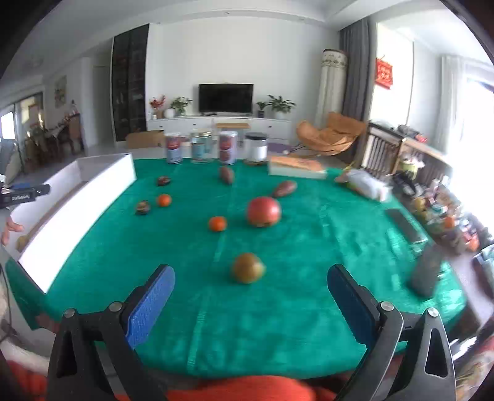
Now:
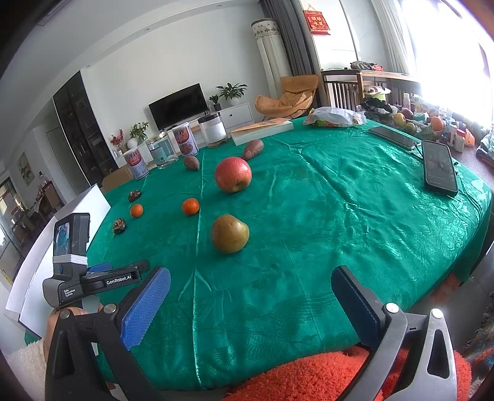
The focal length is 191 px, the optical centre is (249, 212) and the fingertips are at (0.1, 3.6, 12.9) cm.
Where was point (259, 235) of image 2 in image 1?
[268, 275]
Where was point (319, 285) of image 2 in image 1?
[297, 331]
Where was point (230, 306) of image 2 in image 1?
[230, 323]
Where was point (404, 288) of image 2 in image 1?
[354, 355]
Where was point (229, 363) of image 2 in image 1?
[217, 364]
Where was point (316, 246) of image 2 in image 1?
[306, 302]
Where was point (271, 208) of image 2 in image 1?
[284, 255]
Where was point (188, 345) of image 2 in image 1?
[188, 341]
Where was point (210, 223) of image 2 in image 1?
[231, 247]
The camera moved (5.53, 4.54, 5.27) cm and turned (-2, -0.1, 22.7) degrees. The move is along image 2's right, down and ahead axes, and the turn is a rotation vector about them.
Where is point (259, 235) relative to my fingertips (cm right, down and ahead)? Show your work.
Same point in image 1: (268, 275)
Lens distortion: too large to triangulate
Depth by eye ≈ 25.9 cm
Right of the camera = (x − centre x) × depth / focal length = (259 − 249) × 25.9 / 191 = 1.4 cm
Down from the camera = (y − centre y) × depth / focal length = (235 − 212) × 25.9 / 191 = 3.1 cm
Offset = (right, down, depth) − fingertips = (1.4, 3.1, 25.9) − (0.1, 3.6, 12.9) = (1.3, -0.5, 13.0) cm
Would the fingertips close on that exact spot? no
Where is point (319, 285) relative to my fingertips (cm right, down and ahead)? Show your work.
Same point in image 1: (297, 331)
Lens distortion: too large to triangulate
Depth by eye ≈ 17.8 cm
Right of the camera ≈ 7.2 cm
Down from the camera ≈ 7.6 cm
Offset = (right, down, depth) − fingertips = (7.2, 7.6, 17.8) − (0.1, 3.6, 12.9) = (7.1, 4.0, 4.9) cm
Would the fingertips close on that exact spot? no
